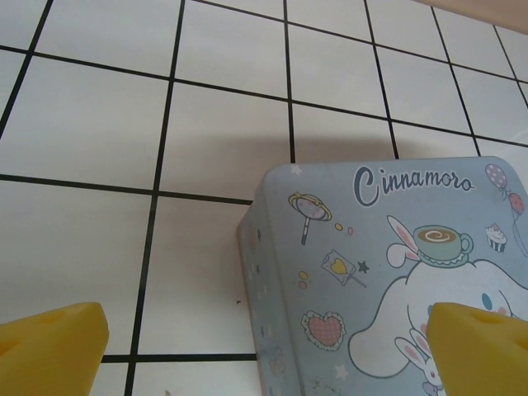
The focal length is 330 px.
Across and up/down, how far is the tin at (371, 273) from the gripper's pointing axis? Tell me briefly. Move 4.9 centimetres right and 2.6 centimetres down.
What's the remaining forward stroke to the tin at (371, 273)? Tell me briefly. 5.3 centimetres more.
